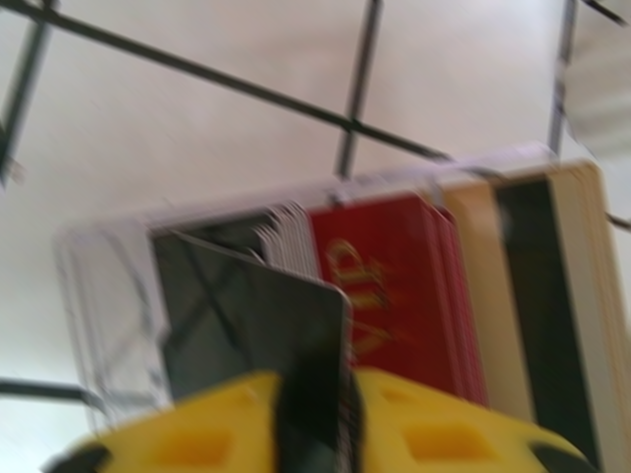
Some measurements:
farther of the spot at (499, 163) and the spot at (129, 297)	The spot at (499, 163).
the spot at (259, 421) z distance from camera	2.8 inches.
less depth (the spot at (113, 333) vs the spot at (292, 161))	The spot at (113, 333).
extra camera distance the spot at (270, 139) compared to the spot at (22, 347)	1.2 inches.
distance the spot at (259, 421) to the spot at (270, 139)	4.1 inches.
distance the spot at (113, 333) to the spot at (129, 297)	0.4 inches.
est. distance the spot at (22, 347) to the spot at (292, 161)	3.7 inches.
